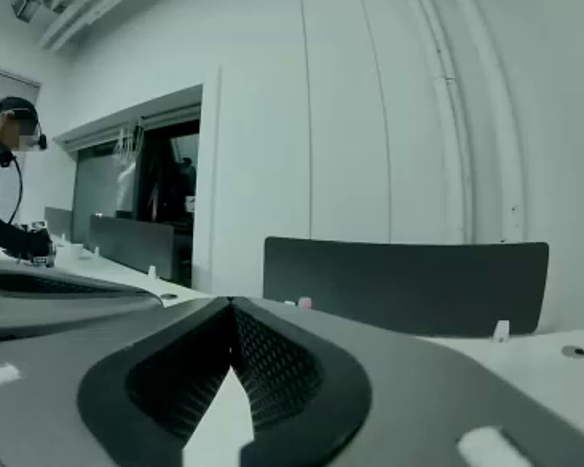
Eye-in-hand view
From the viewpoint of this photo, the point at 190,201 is 152.8 cm away.
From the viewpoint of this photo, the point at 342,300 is 69.6 cm away.
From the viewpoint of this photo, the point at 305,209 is 96.2 cm away.
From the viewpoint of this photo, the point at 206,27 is 99.2 cm away.
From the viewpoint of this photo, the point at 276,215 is 99.5 cm away.
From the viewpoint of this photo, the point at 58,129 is 153.0 cm away.
